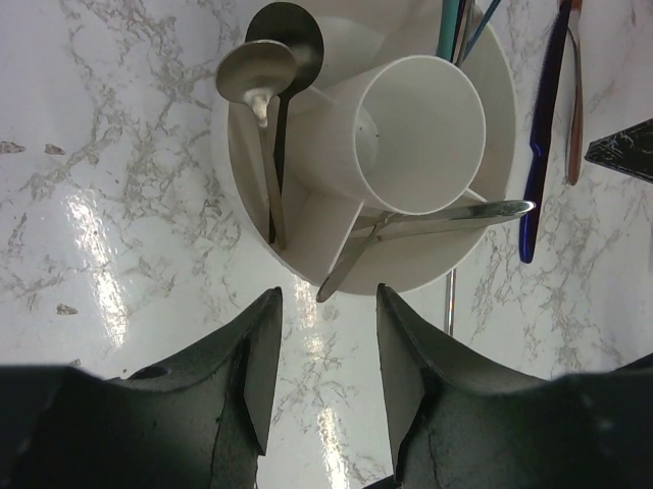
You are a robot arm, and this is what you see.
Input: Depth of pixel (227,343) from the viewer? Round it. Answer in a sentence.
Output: Pixel (227,343) has a depth from the camera of 9 cm.
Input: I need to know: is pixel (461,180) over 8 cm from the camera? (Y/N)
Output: Y
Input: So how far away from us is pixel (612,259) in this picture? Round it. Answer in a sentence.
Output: The camera sees pixel (612,259) at a depth of 40 cm.
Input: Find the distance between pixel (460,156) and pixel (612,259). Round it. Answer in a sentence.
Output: Measured in 3D, the distance from pixel (460,156) to pixel (612,259) is 32 cm.
